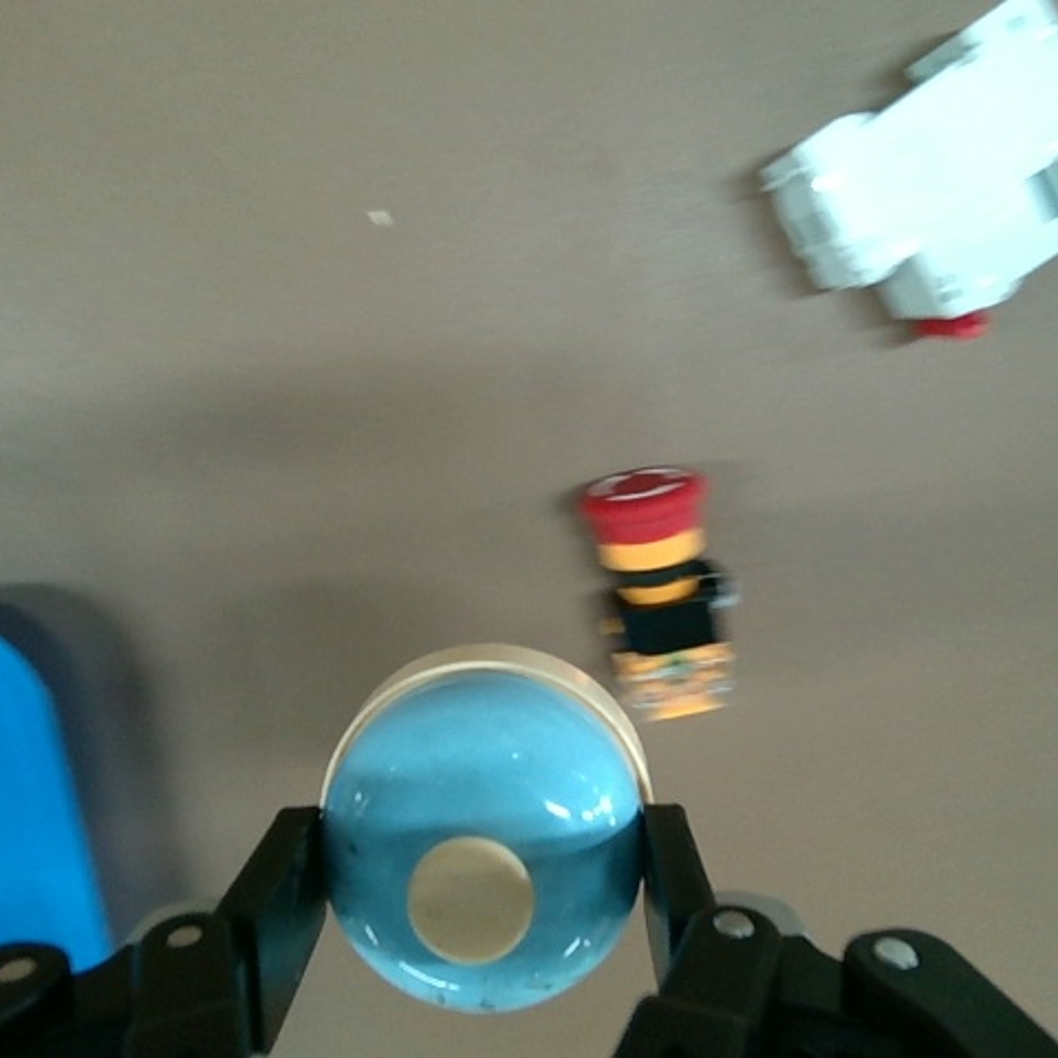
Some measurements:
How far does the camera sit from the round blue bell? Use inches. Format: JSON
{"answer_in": 5}
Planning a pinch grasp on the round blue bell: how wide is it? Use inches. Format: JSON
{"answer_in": 2}
